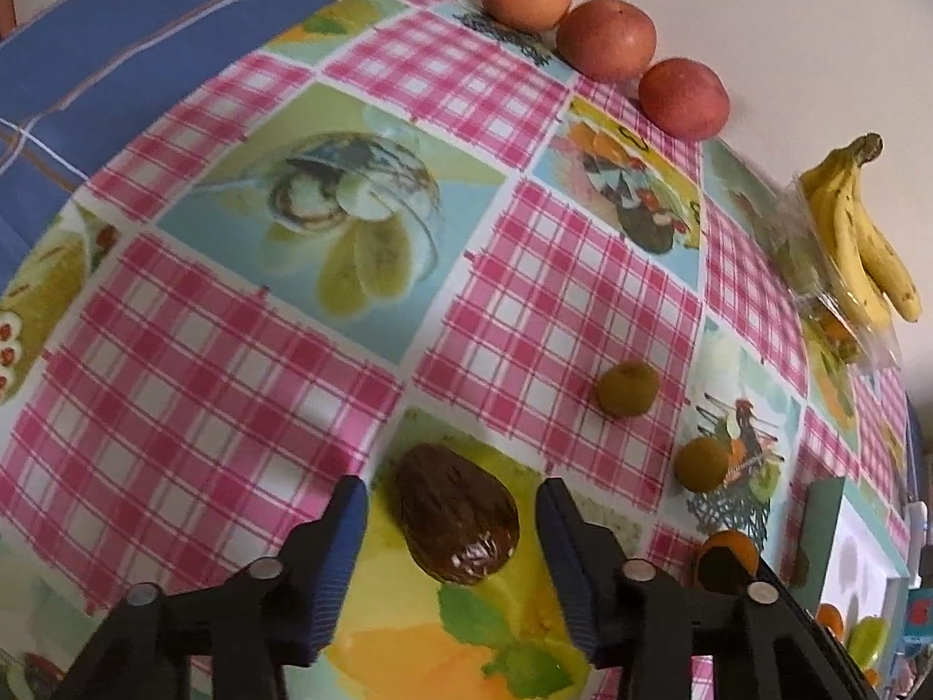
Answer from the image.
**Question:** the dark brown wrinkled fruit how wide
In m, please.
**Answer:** 0.033 meters

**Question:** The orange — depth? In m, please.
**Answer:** 0.145 meters

